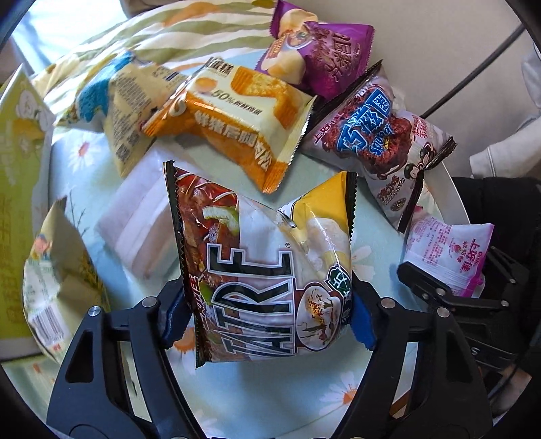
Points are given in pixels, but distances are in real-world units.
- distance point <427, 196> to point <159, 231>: 24.9 centimetres
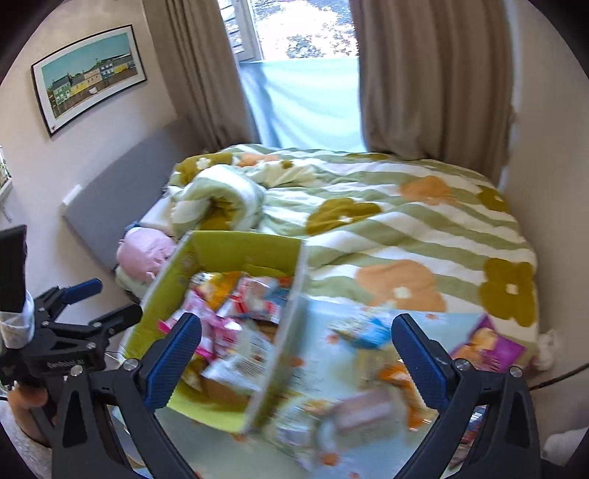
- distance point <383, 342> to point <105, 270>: 137.3 centimetres
